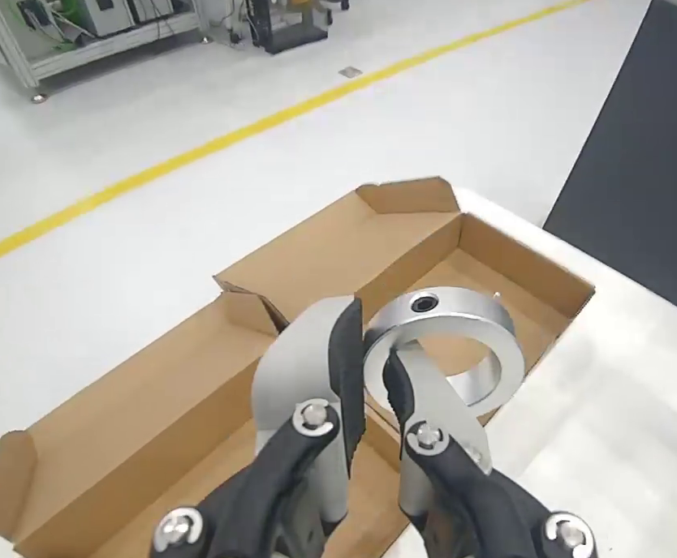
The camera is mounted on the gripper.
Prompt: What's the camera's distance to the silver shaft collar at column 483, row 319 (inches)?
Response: 4.6 inches.

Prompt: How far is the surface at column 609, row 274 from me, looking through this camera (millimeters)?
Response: 569 millimeters.

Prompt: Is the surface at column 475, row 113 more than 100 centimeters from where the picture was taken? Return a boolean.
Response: True

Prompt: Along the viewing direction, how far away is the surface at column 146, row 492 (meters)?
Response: 0.381 meters.

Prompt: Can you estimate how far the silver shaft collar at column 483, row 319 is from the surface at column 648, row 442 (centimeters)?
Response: 46.2 centimeters.

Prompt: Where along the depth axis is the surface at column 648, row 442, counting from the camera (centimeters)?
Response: 39.7 centimeters.

